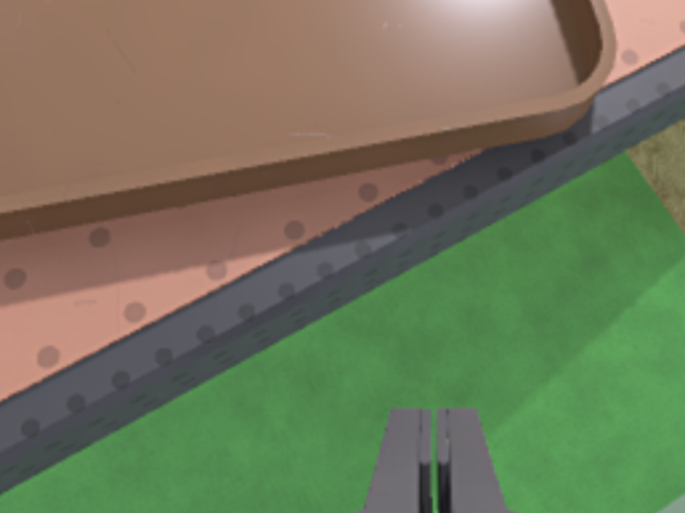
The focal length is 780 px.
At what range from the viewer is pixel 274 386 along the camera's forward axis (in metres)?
1.059

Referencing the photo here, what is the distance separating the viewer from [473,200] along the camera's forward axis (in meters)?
0.161

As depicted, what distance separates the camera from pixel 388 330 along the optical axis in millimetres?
1075

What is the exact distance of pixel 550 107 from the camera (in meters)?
0.149

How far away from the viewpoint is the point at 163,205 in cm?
15.8

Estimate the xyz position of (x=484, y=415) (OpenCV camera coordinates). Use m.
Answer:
(0.192, 0.211, 1.043)

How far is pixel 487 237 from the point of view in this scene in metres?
1.106

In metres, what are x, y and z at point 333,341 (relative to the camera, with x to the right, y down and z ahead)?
(-0.009, 0.113, 1.073)

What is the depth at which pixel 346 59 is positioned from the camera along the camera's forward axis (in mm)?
165

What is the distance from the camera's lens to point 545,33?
166 millimetres

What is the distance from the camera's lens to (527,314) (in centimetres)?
107.7

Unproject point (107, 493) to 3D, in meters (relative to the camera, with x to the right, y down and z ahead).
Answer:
(-0.287, 0.290, 1.031)
